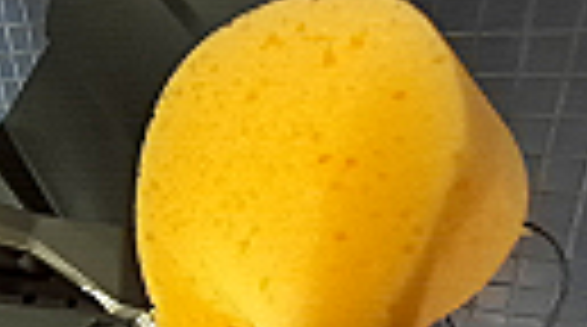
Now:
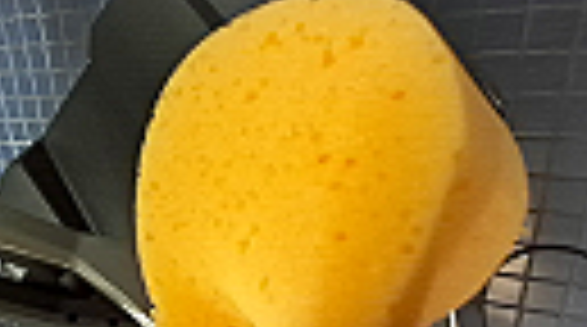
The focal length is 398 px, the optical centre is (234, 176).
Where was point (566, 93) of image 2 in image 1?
[517, 76]
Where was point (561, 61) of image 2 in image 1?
[513, 45]
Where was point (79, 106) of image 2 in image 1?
[40, 90]
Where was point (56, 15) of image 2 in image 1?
out of view
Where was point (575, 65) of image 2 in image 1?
[525, 50]
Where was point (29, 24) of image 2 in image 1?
out of view
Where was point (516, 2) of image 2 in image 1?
out of view
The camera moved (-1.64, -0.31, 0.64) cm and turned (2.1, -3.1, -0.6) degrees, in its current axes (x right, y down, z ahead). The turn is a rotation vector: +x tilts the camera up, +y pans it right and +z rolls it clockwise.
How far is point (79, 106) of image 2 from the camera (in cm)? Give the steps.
Match in image 1: (40, 90)
Lens distortion: small
Corrected for the turn = (40, 90) rotated by (-2.1, 3.1, 0.6) degrees = (68, 105)
Parallax in x = 68 - 79 = -11 px
Pixels from centre = 68 - 234 = -166 px
Depth = (focal length · move right - pixels from centre · move ahead) / parallax = (398 · (-1.64) - (-166) · 0.64) / (-11) = (-652.72 - (-106.24)) / (-11) = -546.48 / (-11) = 49.7 cm
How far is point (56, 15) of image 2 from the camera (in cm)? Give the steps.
Match in image 1: out of view, so can't triangulate
Estimated depth ≈ 75.6 cm
